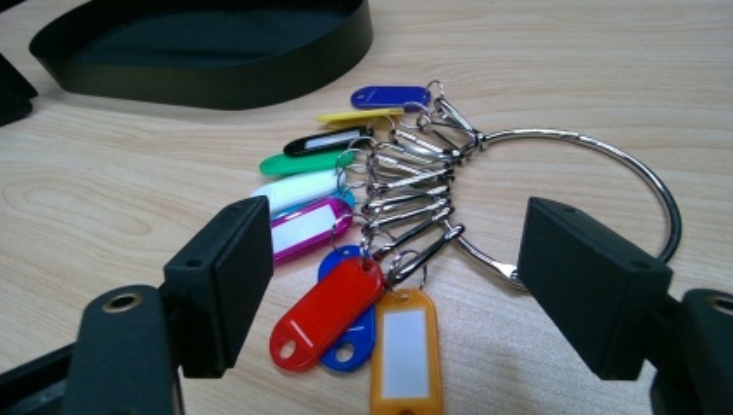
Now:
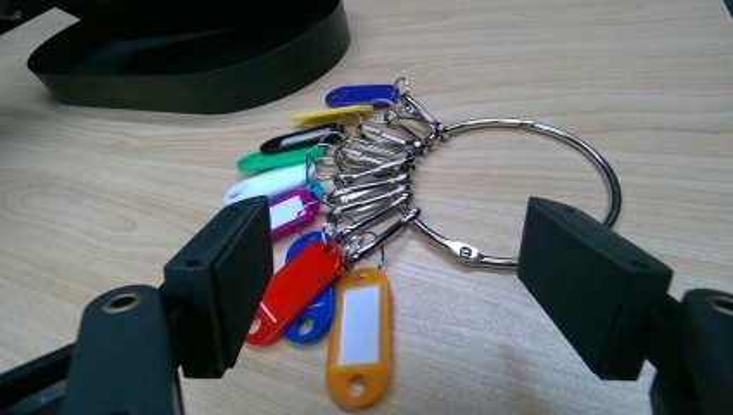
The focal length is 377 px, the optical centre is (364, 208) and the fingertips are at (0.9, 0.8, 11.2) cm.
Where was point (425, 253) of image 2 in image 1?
[470, 273]
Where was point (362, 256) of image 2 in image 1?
[405, 277]
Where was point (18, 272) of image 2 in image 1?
[22, 275]
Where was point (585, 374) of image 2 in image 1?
out of view
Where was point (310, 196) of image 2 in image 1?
[342, 205]
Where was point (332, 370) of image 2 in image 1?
[377, 403]
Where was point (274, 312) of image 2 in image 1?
[309, 335]
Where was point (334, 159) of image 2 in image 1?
[366, 167]
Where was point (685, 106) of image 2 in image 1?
out of view
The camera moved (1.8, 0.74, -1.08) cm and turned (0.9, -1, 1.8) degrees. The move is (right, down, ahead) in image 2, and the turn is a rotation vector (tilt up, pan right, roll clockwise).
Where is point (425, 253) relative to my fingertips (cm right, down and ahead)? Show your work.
In image 1: (470, 273)
Lens distortion: small
With the camera's turn undone = (470, 273) rotated by (-0.9, 1, -1.8) degrees = (480, 276)
Shift in x = 480 − 425 = 55 px
Pixels from centre = 480 − 364 = 116 px
Depth = (focal length × move right − pixels from centre × move ahead) ÷ shift = (377 × 1.8 − 116 × (-1.08)) ÷ 55 = (678.6 − (-125.28)) ÷ 55 = 803.88 ÷ 55 = 14.6 cm
Right of the camera = (x − centre x) × depth ÷ focal length = (425 − 364) × 14.6 ÷ 377 = 2.4 cm
Down from the camera = (y − centre y) × depth ÷ focal length = (253 − 208) × 14.6 ÷ 377 = 1.7 cm
Offset = (right, down, depth) − fingertips = (2.4, 1.7, 14.6) − (0.9, 0.8, 11.2) = (1.5, 0.9, 3.4) cm
If I closed now, would that point be between the fingertips? no
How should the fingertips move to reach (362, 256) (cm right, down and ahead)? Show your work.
In image 1: (405, 277)
Lens distortion: small
With the camera's turn undone = (405, 277) rotated by (-0.9, 1, -1.8) degrees = (414, 282)
Shift in x = 414 − 362 = 52 px
Pixels from centre = 414 − 364 = 50 px
Depth = (focal length × move right − pixels from centre × move ahead) ÷ shift = (377 × 1.8 − 50 × (-1.08)) ÷ 52 = (678.6 − (-54)) ÷ 52 = 732.6 ÷ 52 = 14.1 cm
Right of the camera = (x − centre x) × depth ÷ focal length = (362 − 364) × 14.1 ÷ 377 = -0.1 cm
Down from the camera = (y − centre y) × depth ÷ focal length = (256 − 208) × 14.1 ÷ 377 = 1.8 cm
Offset = (right, down, depth) − fingertips = (-0.1, 1.8, 14.1) − (0.9, 0.8, 11.2) = (-1.0, 1.0, 2.9) cm
If I closed now, would that point be between the fingertips? no
